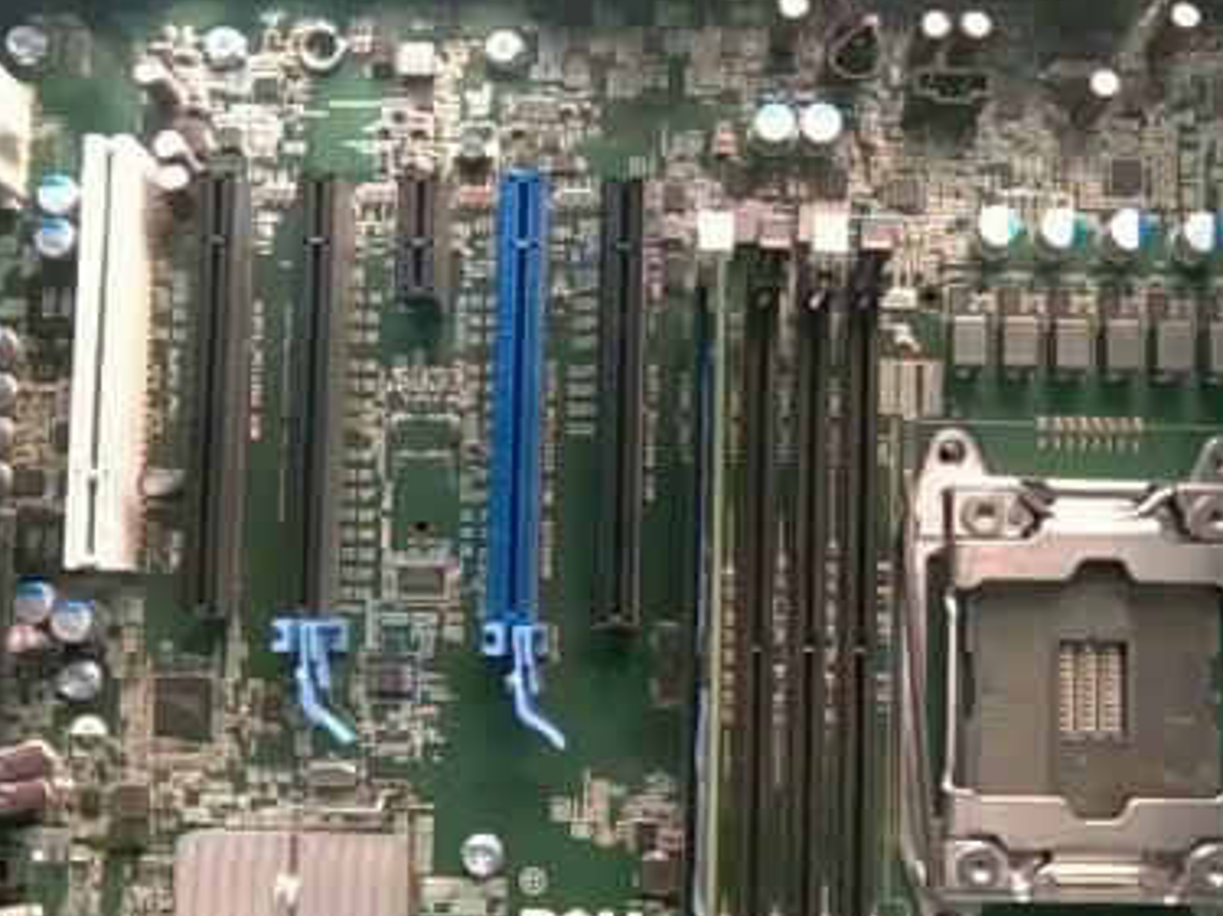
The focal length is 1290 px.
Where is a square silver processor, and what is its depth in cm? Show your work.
Position in the image: (1094, 728)
Edges: (1100, 899), (1105, 482)
Size in the image = √((1105 − 1100)² + (899 − 482)²) = 417 px
Actual size ≈ 8.3 cm
Depth = focal length × actual size ÷ size in the image = 1290 × 8.3 ÷ 417 = 25.7 cm
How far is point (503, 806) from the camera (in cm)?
25.8
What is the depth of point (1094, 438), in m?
0.261
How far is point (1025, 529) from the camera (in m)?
0.256
